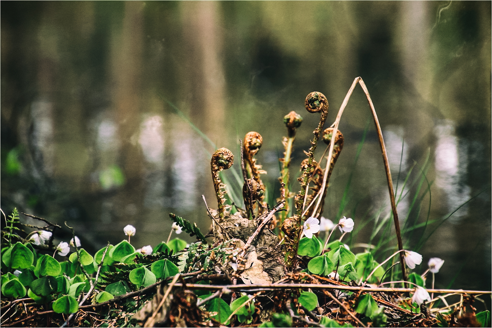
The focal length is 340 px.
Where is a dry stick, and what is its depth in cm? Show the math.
Location: (314, 286)
Opposite edges: (87, 306), (489, 291)
Apparent size = √((489 - 87)² + (306 - 291)²) = 402 px
Actual size ≈ 27.4 cm
Depth = focal length × actual size / apparent size = 340 × 27.4 / 402 = 23.2 cm
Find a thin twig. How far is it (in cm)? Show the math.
Location: (384, 161)
Opposite edges: (352, 84), (406, 280)
Apparent size = √((406 - 352)² + (280 - 84)²) = 203 px
Actual size ≈ 18.0 cm
Depth = focal length × actual size / apparent size = 340 × 18.0 / 203 = 30.1 cm
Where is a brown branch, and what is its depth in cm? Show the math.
Location: (41, 220)
Opposite edges: (20, 212), (61, 227)
Apparent size = √((61 - 20)² + (227 - 212)²) = 44 px
Actual size ≈ 3.7 cm
Depth = focal length × actual size / apparent size = 340 × 3.7 / 44 = 28.6 cm
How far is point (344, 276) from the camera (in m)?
0.284
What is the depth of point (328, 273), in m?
0.281
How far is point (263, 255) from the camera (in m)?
0.280
